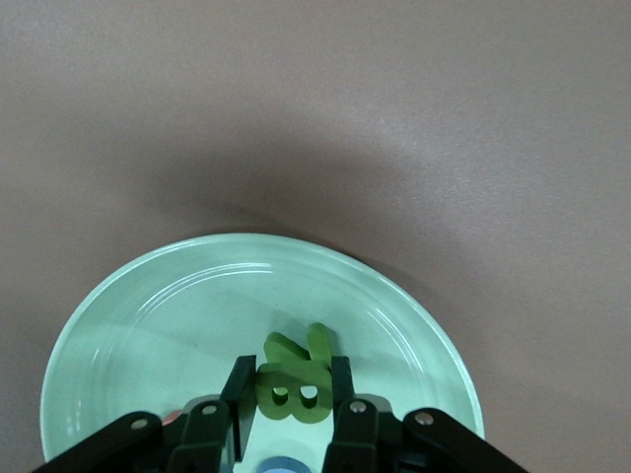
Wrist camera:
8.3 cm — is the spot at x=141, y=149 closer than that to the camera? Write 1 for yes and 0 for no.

0

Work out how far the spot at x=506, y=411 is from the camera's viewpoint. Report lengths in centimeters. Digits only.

18.3

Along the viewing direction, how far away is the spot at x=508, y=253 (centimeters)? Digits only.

16.9

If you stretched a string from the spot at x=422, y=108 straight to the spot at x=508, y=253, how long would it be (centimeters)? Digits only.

7.4

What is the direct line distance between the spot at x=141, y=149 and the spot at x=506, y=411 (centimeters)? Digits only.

21.2

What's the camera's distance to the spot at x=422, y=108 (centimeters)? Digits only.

16.1

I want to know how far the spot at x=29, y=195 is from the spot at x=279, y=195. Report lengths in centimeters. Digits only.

12.1

